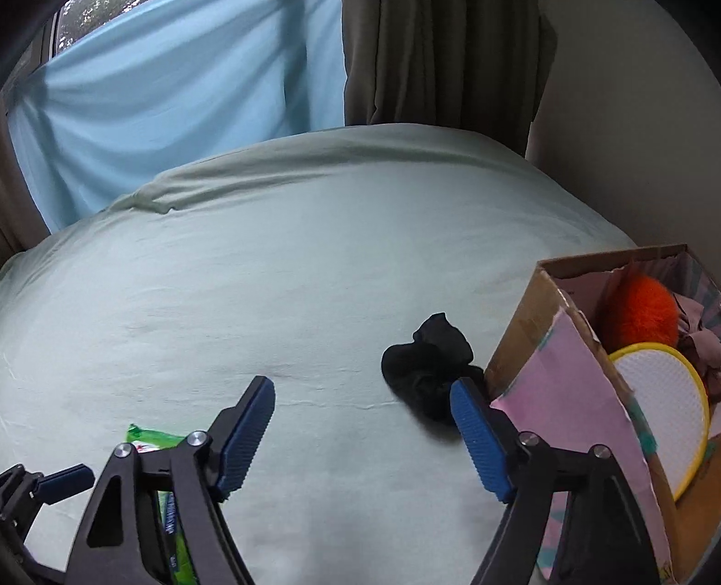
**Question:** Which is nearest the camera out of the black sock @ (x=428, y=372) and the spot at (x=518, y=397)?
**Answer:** The spot at (x=518, y=397) is closest.

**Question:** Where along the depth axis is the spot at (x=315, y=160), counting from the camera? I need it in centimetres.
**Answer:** The depth is 42.8 centimetres.

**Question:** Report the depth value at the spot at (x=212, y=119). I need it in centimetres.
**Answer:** 60.2 centimetres or so.

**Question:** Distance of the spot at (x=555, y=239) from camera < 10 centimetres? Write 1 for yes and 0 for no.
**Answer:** 0

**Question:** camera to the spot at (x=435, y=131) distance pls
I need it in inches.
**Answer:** I'd estimate 19.7 inches.

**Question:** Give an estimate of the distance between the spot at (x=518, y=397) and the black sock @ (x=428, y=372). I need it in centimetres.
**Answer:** I get 5.6 centimetres.

